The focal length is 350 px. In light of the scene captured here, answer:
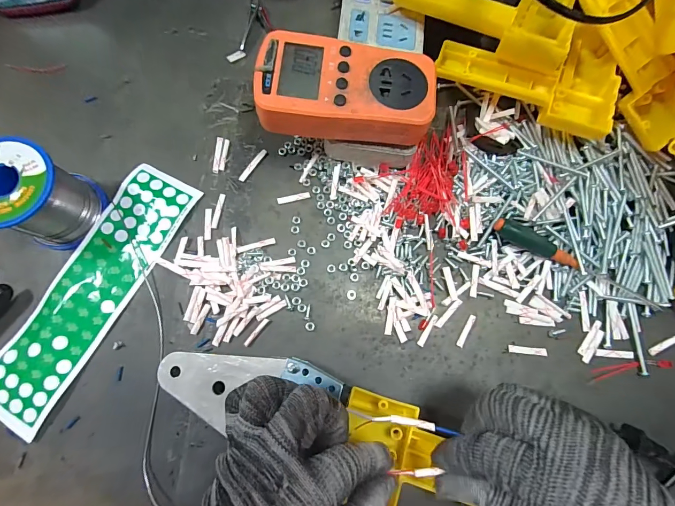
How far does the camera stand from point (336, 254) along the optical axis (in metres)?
0.294

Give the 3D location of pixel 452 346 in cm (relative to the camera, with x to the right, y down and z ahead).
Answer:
(9.3, 7.5, 27.9)

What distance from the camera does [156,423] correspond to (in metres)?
0.263

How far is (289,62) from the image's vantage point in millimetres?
251

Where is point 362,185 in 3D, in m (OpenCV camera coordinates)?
(0.022, -0.058, 0.297)

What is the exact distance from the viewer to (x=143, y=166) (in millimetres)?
308

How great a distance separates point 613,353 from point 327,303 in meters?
0.234

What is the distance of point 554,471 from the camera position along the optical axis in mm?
159

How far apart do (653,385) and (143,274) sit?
420 millimetres

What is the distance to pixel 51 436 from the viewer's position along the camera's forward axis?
259 millimetres

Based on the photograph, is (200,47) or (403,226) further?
(200,47)

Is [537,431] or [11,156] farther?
[11,156]

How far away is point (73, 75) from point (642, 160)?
53.3 cm

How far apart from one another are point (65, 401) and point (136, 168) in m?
0.193

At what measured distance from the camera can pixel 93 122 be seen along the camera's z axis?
0.320 metres

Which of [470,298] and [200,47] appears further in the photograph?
[200,47]

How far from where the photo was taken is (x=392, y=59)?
25.6 centimetres

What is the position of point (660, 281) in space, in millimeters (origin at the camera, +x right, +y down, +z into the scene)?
(269, 24, 288)

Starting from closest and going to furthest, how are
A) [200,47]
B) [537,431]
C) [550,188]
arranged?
[537,431] < [550,188] < [200,47]

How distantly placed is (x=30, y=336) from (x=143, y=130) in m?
0.194

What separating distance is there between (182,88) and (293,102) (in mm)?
155

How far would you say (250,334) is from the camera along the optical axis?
10.82 inches

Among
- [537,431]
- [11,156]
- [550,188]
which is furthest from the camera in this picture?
[550,188]
